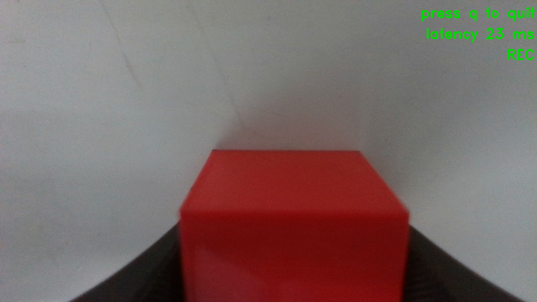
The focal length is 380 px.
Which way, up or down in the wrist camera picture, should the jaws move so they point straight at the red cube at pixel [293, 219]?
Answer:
Up, as the camera sees it.
